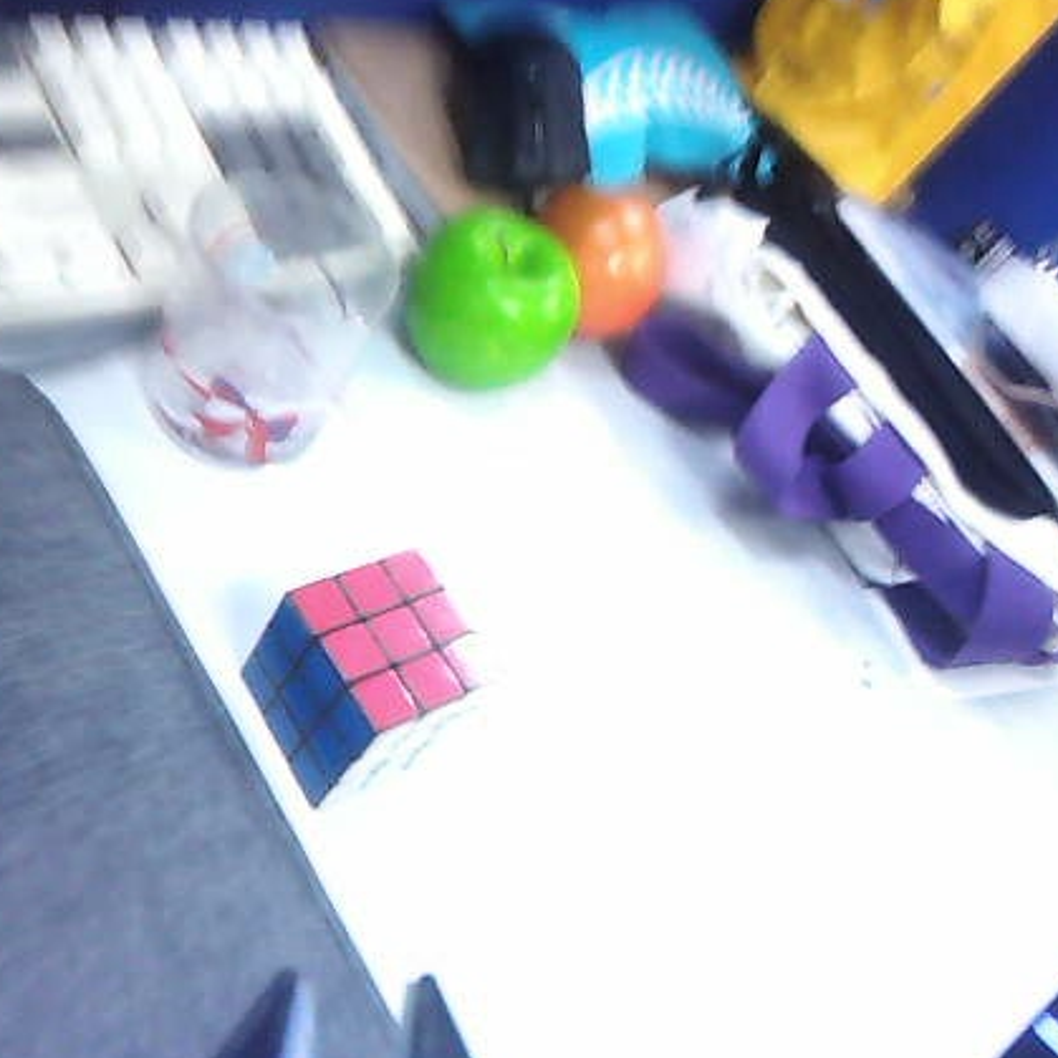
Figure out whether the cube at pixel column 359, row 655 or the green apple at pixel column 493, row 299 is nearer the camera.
The cube.
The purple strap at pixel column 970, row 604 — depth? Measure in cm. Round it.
Roughly 54cm.
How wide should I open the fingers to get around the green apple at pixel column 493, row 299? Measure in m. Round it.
Roughly 0.08m.
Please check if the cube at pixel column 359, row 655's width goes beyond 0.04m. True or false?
True.
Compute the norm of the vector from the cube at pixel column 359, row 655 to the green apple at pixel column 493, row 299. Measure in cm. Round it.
Roughly 20cm.
